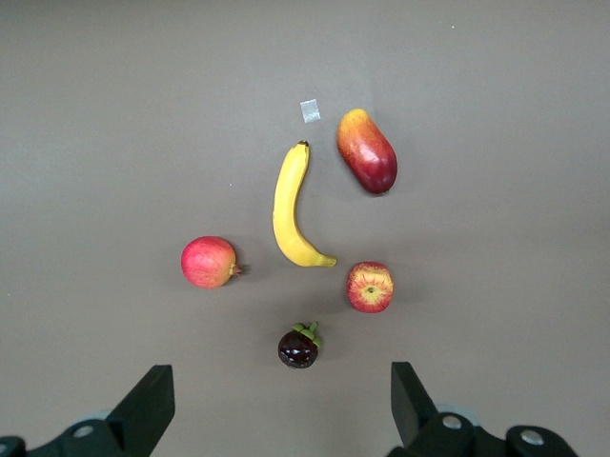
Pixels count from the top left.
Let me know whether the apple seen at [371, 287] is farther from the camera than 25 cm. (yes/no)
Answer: yes
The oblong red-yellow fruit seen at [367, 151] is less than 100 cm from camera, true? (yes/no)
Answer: yes
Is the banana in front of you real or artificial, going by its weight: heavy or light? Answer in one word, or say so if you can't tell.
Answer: Unknown
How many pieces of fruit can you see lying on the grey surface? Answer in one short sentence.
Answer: I can see five pieces of fruit.
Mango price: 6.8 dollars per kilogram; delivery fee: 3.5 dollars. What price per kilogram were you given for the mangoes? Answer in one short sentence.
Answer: The mangoes cost 6.8 dollars per kilogram.
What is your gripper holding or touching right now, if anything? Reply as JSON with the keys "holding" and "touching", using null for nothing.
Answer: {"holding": null, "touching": null}
